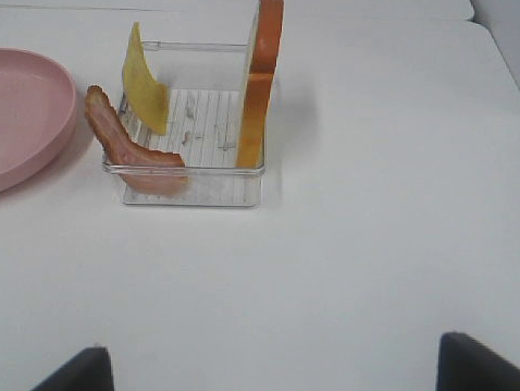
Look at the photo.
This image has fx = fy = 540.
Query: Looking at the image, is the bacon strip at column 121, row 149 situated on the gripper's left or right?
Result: The bacon strip at column 121, row 149? left.
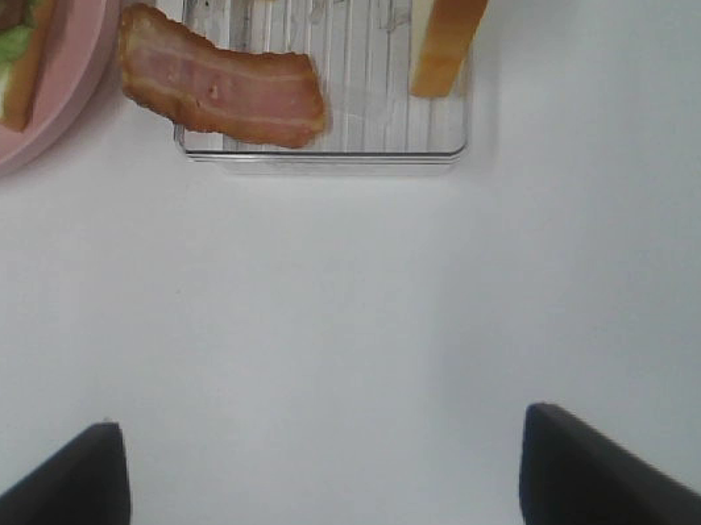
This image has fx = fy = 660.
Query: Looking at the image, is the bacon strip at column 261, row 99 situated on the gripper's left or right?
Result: The bacon strip at column 261, row 99? left.
